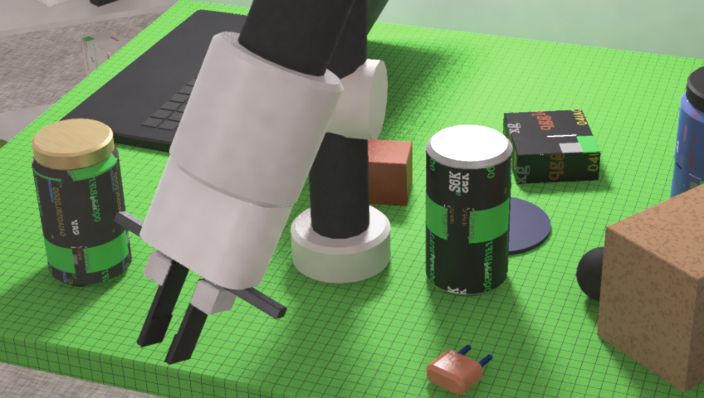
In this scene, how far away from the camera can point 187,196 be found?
70.0 cm

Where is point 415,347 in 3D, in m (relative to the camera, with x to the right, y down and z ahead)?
(0.047, 0.111, 1.012)

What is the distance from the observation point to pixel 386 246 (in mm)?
1092

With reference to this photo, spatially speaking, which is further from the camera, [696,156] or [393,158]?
[393,158]

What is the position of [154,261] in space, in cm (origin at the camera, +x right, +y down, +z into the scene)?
(-10.6, 3.3, 72.4)

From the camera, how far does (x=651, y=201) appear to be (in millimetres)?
1189

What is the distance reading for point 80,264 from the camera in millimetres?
1076

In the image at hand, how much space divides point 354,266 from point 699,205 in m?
0.271

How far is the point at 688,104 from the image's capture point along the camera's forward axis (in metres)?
1.073

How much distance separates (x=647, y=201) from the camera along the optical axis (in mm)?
1189

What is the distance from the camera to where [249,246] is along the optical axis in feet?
2.272

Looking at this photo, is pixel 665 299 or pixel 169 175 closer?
pixel 169 175

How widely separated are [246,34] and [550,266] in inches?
19.37

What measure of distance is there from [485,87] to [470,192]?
39.8 centimetres

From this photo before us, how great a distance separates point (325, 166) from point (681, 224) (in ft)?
0.894

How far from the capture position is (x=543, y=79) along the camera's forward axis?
1409mm

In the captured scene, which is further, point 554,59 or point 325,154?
point 554,59

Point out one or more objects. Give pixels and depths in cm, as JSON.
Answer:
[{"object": "can", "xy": [467, 209], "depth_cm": 102.3}, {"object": "box", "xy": [551, 147], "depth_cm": 121.6}]
